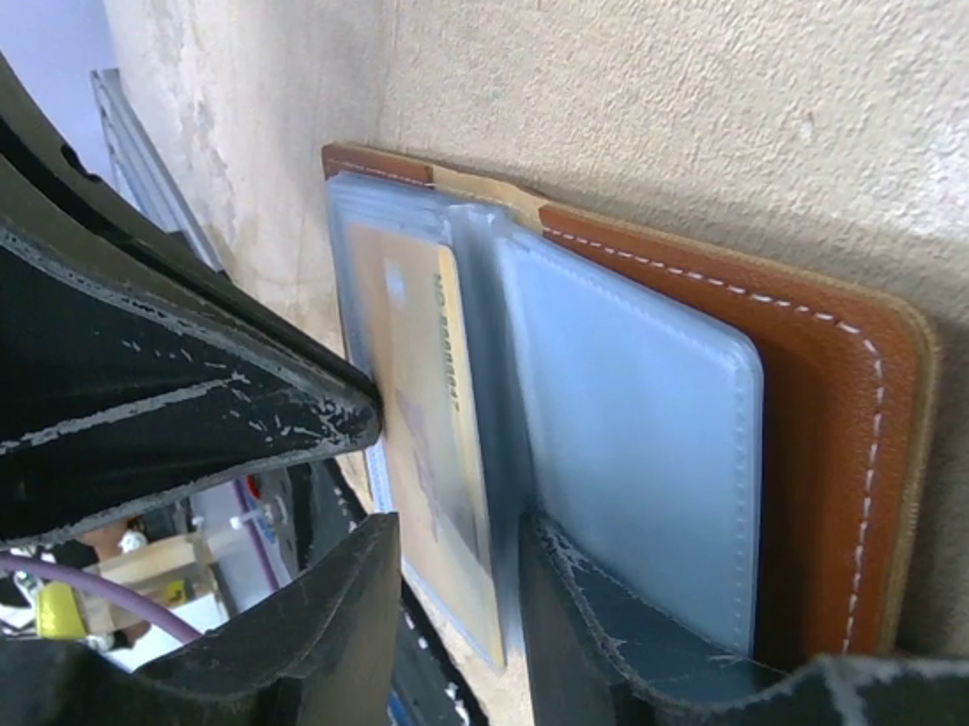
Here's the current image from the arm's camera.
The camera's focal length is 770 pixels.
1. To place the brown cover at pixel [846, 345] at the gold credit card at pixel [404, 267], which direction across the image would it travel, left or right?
left
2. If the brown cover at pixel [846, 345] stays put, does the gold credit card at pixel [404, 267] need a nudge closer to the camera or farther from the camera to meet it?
closer
